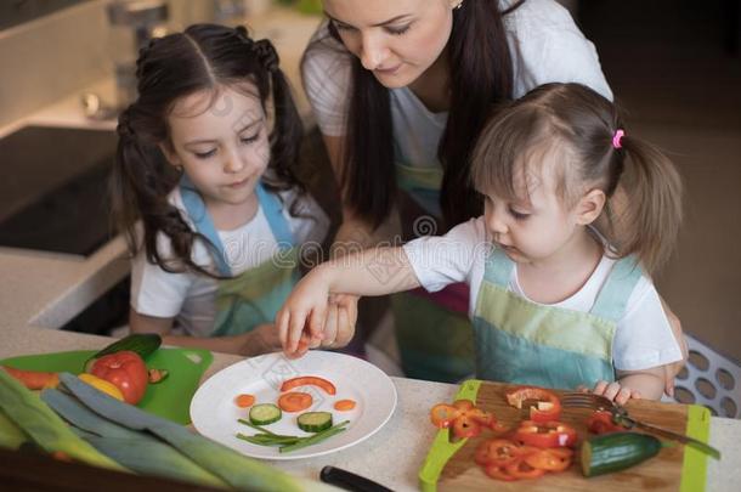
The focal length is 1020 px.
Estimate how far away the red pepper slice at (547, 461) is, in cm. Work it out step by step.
Edges: (524, 460), (571, 460)
Actual span ≈ 4.8 cm
Apparent span = 571 − 524 = 47 px
Depth = focal length × actual span ÷ apparent span = 1020 × 4.8 ÷ 47 = 104.2 cm
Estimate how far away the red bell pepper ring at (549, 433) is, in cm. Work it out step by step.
Edges: (513, 435), (577, 437)
Actual span ≈ 6.6 cm
Apparent span = √((577 − 513)² + (437 − 435)²) = 64 px
Depth = focal length × actual span ÷ apparent span = 1020 × 6.6 ÷ 64 = 105.2 cm
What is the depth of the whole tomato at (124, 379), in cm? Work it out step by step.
Edges: (91, 362), (141, 400)
Actual span ≈ 7.5 cm
Apparent span = √((141 − 91)² + (400 − 362)²) = 63 px
Depth = focal length × actual span ÷ apparent span = 1020 × 7.5 ÷ 63 = 121.4 cm
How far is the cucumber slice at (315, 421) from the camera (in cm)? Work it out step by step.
Edges: (296, 422), (333, 421)
Actual span ≈ 4.1 cm
Apparent span = √((333 − 296)² + (422 − 421)²) = 37 px
Depth = focal length × actual span ÷ apparent span = 1020 × 4.1 ÷ 37 = 113.0 cm
